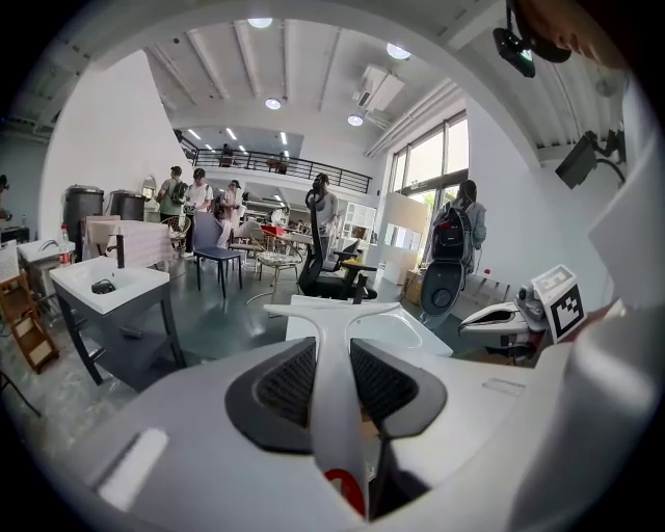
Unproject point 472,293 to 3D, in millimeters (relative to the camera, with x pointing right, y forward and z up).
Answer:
(1941, 1711, -412)

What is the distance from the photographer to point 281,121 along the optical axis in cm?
488.5

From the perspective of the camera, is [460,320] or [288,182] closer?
[460,320]

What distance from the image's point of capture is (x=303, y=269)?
120.0 cm

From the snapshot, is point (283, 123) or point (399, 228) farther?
point (283, 123)

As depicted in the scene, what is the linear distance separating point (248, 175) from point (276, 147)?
184.8 cm

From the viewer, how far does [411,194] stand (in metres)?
4.113

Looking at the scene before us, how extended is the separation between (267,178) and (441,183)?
593.4cm

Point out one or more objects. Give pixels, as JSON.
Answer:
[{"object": "squeegee", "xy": [339, 344]}]

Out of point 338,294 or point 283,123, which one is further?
point 283,123

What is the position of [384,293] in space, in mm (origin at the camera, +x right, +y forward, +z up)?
(970, 2724, -542)

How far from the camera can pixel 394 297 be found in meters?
2.602

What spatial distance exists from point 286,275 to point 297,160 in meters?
5.564

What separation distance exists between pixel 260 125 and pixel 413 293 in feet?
25.650

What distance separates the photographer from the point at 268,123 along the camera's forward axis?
4.809 meters

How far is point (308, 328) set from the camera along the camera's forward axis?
19.72 inches

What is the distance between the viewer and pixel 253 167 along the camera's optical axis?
5762 mm

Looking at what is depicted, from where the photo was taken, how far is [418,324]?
25.94 inches
